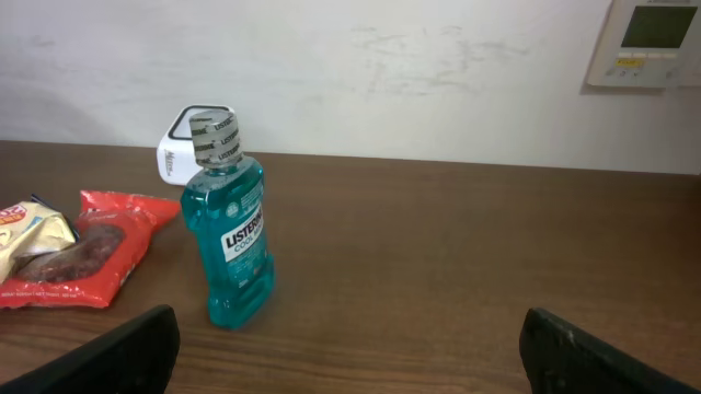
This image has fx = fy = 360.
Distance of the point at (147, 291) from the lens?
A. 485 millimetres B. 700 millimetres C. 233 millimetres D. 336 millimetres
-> D. 336 millimetres
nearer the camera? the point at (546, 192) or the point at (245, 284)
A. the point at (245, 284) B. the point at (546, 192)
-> A. the point at (245, 284)
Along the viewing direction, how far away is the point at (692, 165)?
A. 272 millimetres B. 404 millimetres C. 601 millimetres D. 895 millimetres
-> C. 601 millimetres
